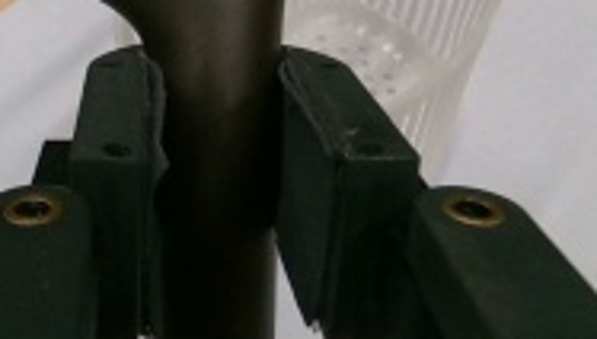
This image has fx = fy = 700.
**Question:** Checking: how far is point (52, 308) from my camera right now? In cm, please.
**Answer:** 5.8 cm

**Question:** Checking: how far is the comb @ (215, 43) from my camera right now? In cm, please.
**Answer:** 9.6 cm

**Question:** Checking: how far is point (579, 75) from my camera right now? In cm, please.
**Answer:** 31.8 cm

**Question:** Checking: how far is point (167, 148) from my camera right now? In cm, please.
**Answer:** 9.8 cm

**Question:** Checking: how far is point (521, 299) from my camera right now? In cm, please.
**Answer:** 6.7 cm

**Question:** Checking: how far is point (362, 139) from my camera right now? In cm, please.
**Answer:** 8.5 cm

